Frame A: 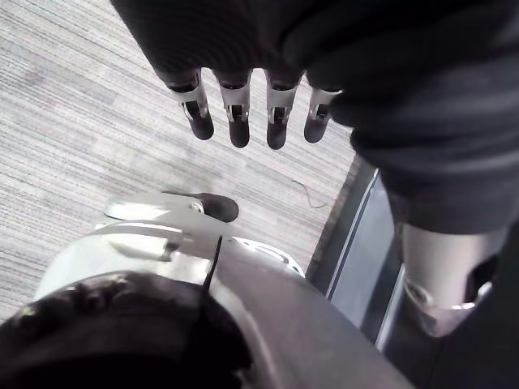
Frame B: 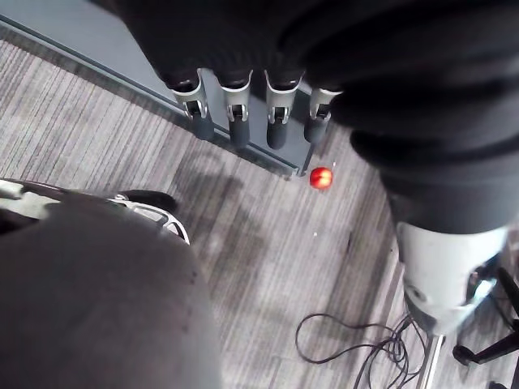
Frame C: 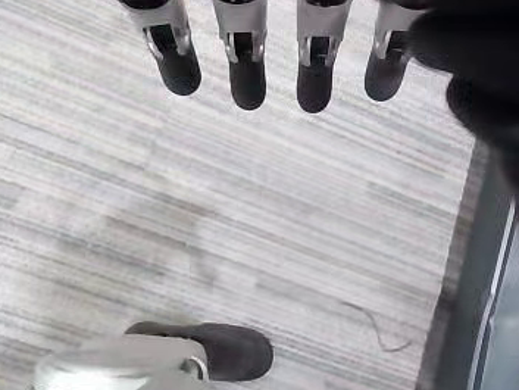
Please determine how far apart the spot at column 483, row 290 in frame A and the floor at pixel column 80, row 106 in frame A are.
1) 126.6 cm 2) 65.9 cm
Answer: 2
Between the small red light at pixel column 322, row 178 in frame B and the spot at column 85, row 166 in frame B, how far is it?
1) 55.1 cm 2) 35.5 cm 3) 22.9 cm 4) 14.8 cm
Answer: 1
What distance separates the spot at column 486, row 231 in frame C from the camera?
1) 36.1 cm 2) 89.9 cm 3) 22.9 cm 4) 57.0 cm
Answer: 4
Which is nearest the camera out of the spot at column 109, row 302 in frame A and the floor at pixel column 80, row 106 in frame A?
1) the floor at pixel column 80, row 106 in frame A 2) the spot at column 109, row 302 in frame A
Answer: 2
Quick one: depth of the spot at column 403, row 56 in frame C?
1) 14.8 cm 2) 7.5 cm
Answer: 1
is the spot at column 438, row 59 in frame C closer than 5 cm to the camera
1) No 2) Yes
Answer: 1
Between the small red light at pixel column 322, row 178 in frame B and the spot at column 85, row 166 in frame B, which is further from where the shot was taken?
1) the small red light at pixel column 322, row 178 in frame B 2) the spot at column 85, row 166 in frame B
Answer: 1
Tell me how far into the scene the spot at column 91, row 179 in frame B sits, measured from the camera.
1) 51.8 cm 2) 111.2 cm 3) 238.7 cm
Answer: 1
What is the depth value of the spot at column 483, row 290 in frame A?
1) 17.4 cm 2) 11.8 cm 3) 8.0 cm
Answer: 3
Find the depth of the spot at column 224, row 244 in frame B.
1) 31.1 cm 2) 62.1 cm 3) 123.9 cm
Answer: 2
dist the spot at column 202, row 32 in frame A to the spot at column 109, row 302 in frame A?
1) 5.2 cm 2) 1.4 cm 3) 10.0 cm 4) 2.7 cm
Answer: 3
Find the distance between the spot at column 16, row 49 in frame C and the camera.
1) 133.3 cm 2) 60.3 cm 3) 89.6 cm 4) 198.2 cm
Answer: 2
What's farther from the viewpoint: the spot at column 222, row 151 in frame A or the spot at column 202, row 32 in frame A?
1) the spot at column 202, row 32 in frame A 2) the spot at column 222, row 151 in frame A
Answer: 2
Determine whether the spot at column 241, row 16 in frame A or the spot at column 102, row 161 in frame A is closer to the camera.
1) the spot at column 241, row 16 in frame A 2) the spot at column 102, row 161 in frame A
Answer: 1
